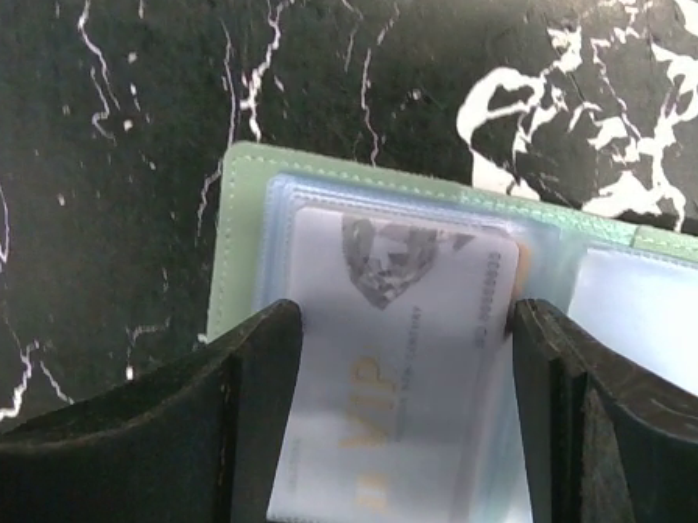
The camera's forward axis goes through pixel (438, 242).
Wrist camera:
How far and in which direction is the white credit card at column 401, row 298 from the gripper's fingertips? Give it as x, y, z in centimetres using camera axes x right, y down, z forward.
(-0.1, -0.3, 0.0)
